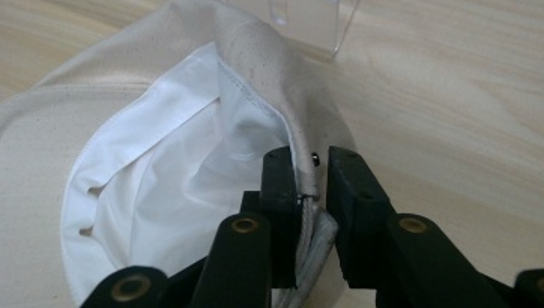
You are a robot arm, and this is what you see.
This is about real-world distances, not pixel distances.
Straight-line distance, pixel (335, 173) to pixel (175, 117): 16.2 cm.
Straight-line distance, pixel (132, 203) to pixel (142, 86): 8.2 cm.
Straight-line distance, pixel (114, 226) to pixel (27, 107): 11.5 cm.
